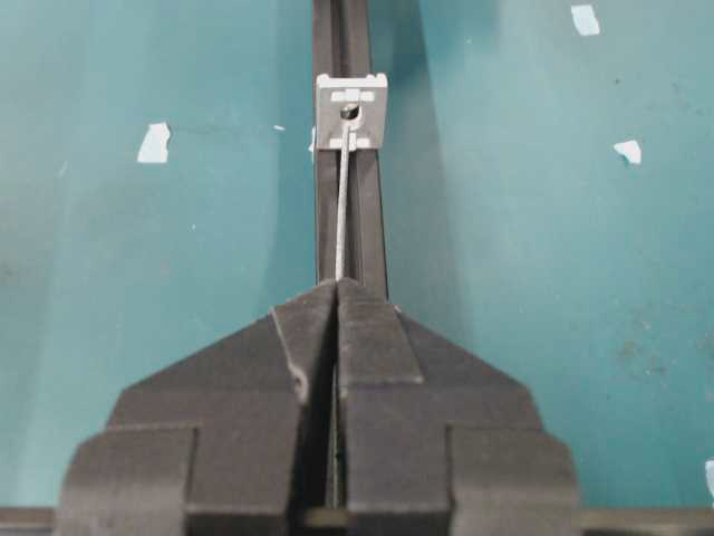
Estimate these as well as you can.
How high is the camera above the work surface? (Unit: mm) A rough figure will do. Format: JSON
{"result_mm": 211}

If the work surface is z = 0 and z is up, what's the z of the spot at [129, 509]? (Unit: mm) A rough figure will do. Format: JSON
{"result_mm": 150}

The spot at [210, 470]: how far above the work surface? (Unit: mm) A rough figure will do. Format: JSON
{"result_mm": 149}

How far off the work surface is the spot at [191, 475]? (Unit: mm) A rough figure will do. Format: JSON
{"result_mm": 149}

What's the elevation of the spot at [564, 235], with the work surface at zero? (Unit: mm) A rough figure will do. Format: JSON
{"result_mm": 0}

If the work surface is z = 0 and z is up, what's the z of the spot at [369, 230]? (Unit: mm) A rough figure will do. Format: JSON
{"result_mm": 37}

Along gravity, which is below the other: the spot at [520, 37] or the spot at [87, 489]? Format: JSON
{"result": "spot at [520, 37]"}

